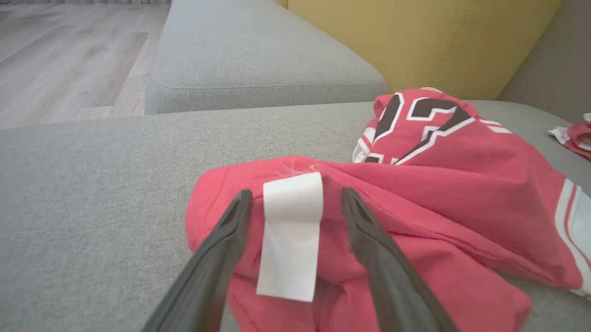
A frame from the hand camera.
Let me know the depth of the red cloth at (x=462, y=185). Reply in plain English. (Use "can't see it" if it's out of view.) Answer: The red cloth at (x=462, y=185) is at a depth of 12.2 cm.
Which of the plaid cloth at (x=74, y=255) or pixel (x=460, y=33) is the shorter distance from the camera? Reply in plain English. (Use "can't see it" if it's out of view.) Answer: can't see it
What's the distance to pixel (x=111, y=30) from the camera position? Reply in plain English. Answer: The distance from the camera to pixel (x=111, y=30) is 168.9 cm.
